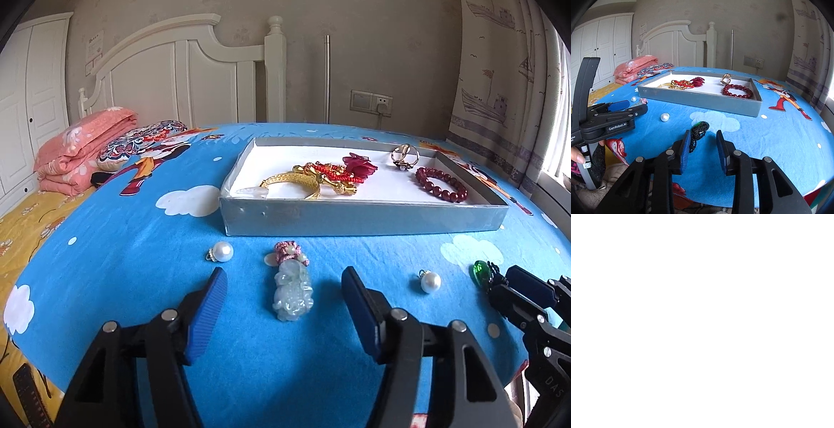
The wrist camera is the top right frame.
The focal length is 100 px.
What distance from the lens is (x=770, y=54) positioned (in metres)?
0.601

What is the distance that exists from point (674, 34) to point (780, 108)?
1.192 meters

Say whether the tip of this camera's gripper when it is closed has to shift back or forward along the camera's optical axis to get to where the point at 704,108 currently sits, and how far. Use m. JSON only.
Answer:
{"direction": "forward", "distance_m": 0.061}

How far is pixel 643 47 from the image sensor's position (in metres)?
1.240

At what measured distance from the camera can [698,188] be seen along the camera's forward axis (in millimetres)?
73

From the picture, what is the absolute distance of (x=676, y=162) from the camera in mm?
67

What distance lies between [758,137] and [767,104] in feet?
0.401

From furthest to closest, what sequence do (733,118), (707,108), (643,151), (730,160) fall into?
(707,108) > (733,118) > (643,151) > (730,160)

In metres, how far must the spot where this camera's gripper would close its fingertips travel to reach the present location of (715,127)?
0.025

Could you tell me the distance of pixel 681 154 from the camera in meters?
0.074

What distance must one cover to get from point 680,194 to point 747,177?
6.7 centimetres

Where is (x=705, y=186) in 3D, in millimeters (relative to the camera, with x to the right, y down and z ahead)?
(2, 72, 75)

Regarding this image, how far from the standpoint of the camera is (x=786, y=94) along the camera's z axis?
0.927 feet

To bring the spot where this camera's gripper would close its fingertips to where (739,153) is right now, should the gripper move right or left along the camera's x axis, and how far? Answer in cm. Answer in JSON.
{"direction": "right", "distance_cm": 2.8}

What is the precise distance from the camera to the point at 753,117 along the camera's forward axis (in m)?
0.168

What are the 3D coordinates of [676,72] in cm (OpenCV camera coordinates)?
(-10.1, -13.4, 35.4)

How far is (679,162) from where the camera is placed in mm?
67

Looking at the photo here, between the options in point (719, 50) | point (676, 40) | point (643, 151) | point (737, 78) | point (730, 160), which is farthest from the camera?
point (676, 40)

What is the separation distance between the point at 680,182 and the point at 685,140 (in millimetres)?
44

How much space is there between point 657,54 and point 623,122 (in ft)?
4.585

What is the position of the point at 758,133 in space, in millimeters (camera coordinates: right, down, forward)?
(83, 37, 133)

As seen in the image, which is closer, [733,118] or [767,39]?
[733,118]

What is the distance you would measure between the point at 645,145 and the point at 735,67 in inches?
35.18

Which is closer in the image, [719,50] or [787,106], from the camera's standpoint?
[787,106]

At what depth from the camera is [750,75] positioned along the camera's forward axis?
18.74 inches

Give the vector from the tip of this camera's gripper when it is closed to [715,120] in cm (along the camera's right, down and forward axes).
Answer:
(1.8, -1.8, 3.2)

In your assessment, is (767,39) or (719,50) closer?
(767,39)
